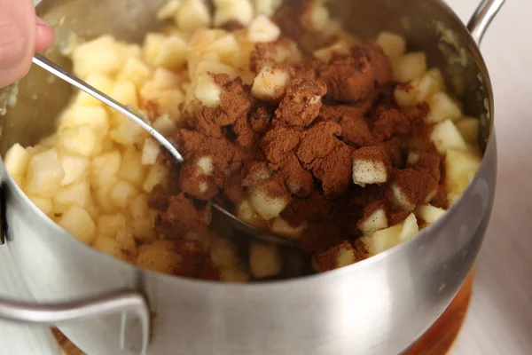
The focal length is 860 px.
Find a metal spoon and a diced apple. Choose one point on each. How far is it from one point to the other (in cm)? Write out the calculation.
Metal spoon: pixel (160, 139), depth ≈ 33.4 cm
Diced apple: pixel (44, 174), depth ≈ 31.5 cm
Gap across the image ≈ 4.3 cm
Depth gap = 33.4 - 31.5 = 1.9 cm
Distance = sqrt(gap across the image^2 + depth gap^2) = sqrt(4.3^2 + 1.9^2) = 4.7 cm
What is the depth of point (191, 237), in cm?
32.1
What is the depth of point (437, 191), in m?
0.311
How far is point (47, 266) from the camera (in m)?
0.269
